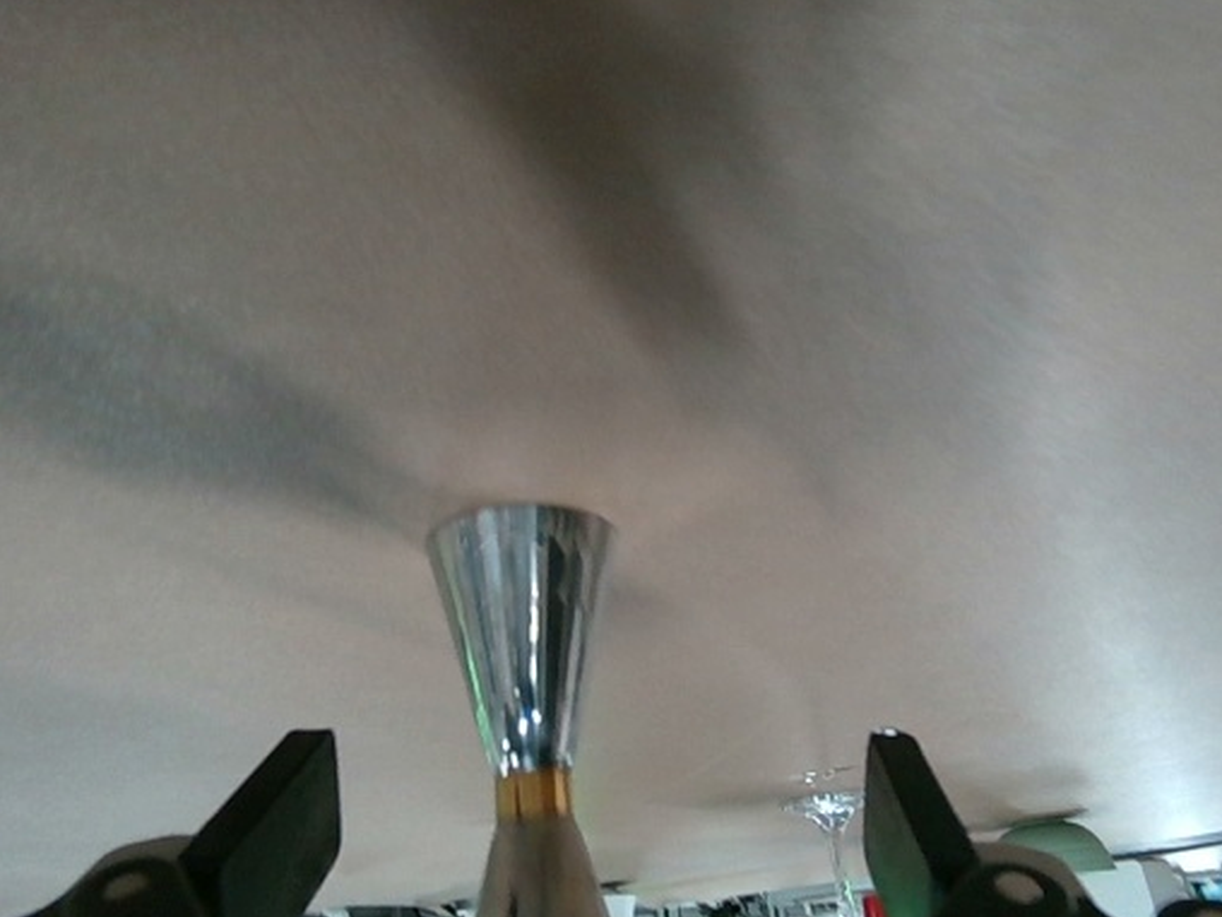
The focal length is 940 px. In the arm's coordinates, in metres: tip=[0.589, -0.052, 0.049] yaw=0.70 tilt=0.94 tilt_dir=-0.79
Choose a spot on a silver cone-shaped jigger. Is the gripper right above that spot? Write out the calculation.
Silver cone-shaped jigger: at (515, 566)
Spot straight below the gripper: (578, 545)
Offset right in the picture ≈ -0.013 m
Offset up in the picture ≈ 0.002 m
Picture right, in the arm's axes = (cos(yaw), sin(yaw)) = (cos(0.70), sin(0.70)) = (0.765, 0.644)
Picture up, in the arm's axes = (-sin(yaw), cos(yaw)) = (-0.644, 0.765)
Move = offset right × picture right + offset up × picture up = -0.013 × (0.765, 0.644) + 0.002 × (-0.644, 0.765) = (-0.011, -0.007) m
Target = tip + move = (0.589, -0.052) + (-0.011, -0.007) = (0.578, -0.059) m
Length of the move = √((-0.011)² + (-0.007)²) = 0.013 m
Lined up (within 0.02 m)? 0.013 < 0.02, so yes
